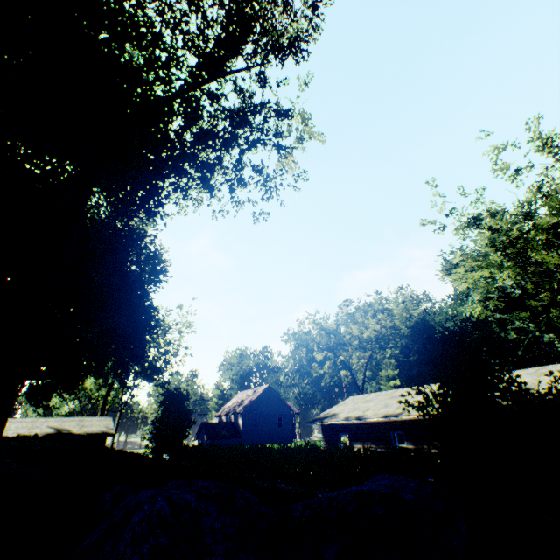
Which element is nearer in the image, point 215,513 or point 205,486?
point 215,513

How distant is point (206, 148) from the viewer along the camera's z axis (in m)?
17.3

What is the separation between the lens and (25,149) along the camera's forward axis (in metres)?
20.4

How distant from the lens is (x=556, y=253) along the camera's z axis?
22547 millimetres

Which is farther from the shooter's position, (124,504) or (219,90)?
(219,90)

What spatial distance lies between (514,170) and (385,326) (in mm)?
26705

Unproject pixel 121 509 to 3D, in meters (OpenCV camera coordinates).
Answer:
(-2.05, 2.97, 3.62)

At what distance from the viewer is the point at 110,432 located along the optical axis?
3209 cm

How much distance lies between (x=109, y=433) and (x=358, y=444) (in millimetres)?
27846

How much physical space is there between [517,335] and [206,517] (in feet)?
187

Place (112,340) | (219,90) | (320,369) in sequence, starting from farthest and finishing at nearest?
(320,369) → (112,340) → (219,90)

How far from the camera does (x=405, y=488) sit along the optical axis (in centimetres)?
453

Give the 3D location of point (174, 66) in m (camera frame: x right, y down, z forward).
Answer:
(-4.54, -9.17, 12.05)

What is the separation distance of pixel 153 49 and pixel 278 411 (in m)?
50.8

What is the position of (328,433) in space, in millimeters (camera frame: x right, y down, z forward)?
(4144, 13103, 23891)

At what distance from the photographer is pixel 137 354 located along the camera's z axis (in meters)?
33.1

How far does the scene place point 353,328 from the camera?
41.9 metres

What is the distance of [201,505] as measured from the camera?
3852 mm

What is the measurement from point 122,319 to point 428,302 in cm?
7130

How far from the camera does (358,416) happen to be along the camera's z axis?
2102cm

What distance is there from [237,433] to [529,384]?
39.8m

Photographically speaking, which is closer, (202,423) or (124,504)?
(124,504)

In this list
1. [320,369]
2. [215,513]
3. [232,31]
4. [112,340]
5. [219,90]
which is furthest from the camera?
[320,369]
